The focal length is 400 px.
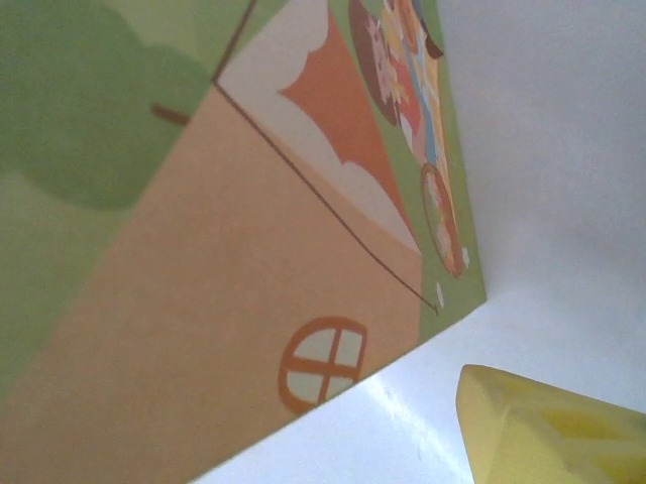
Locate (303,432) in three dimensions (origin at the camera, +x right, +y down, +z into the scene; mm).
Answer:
(-9, 101, 209)

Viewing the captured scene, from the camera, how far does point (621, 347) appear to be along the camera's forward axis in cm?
14.3

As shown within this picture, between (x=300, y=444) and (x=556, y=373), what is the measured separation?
130mm

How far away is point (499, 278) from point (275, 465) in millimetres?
156

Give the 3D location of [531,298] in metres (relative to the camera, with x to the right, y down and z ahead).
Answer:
(0.084, 0.023, 0.158)

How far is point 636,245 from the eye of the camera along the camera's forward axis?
0.142 m

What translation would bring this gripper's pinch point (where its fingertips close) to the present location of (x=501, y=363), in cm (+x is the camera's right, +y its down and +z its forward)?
(7.3, 1.7, 6.9)

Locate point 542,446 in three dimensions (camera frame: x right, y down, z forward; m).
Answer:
(0.034, 0.031, 0.060)

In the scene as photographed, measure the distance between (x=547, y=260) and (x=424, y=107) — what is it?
0.257 ft

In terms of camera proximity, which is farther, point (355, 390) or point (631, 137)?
point (355, 390)

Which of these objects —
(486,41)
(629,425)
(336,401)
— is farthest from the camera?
(336,401)

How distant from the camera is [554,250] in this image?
15.5 cm

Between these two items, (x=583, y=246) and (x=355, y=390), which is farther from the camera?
(x=355, y=390)

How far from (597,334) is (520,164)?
0.071 meters

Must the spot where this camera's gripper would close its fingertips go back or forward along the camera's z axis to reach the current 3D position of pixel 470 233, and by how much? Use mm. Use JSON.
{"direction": "forward", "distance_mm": 70}

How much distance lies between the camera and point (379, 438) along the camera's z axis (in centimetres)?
18.8

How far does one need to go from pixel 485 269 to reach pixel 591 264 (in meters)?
0.038

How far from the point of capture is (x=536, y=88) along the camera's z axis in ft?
0.523

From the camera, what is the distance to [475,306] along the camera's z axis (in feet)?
0.508

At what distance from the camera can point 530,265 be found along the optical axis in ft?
0.520

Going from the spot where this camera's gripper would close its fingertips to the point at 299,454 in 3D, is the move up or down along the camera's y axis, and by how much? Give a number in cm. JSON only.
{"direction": "down", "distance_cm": 7.9}

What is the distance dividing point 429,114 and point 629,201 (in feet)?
0.262

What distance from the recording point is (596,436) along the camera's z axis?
0.068 metres

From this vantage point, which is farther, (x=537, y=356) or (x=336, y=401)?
(x=336, y=401)

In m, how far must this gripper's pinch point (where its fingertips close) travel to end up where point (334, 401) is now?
0.117

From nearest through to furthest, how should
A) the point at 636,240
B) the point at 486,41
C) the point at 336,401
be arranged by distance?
the point at 636,240
the point at 486,41
the point at 336,401

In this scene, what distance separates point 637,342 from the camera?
0.141m
